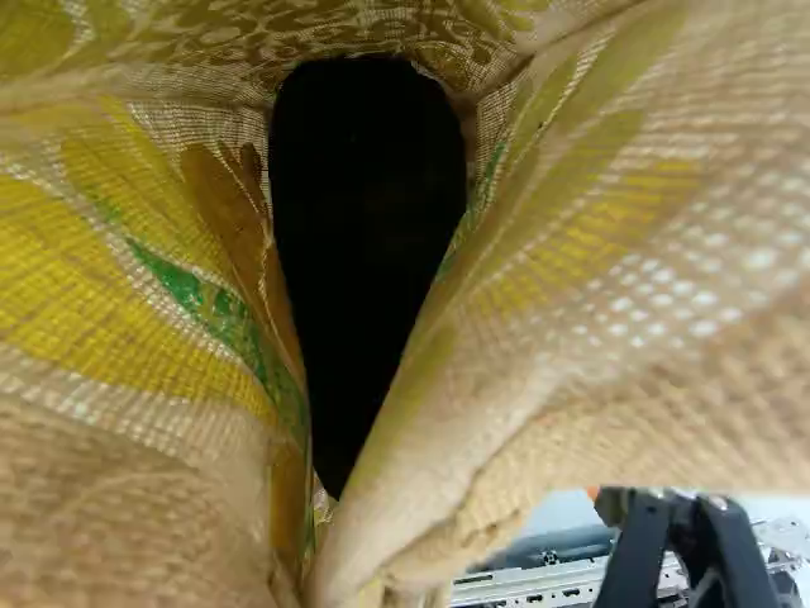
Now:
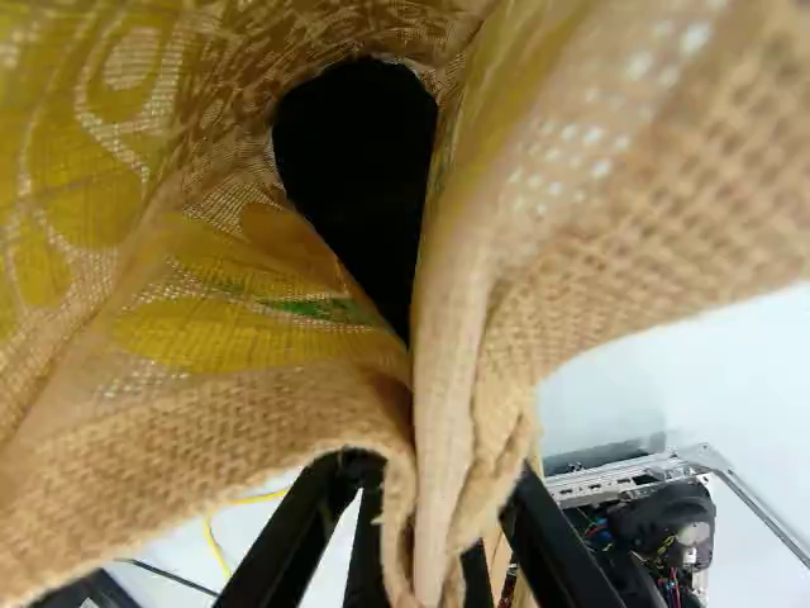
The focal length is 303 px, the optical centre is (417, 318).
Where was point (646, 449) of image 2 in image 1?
hidden
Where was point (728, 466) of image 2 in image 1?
out of view
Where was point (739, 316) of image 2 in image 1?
out of view
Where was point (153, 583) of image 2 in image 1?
out of view
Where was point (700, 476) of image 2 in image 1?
[787, 565]
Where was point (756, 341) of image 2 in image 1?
out of view
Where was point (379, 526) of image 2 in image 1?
moved
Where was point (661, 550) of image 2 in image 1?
out of view
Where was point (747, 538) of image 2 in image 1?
out of view
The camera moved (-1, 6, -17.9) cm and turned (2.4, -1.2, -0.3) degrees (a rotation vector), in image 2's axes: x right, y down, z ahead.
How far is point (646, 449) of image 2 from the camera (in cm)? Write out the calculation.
Same point in image 1: hidden, so can't triangulate
Estimated depth ≈ 61.1 cm
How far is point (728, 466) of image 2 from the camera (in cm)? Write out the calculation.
Same point in image 1: out of view, so can't triangulate
Estimated depth ≈ 48.8 cm
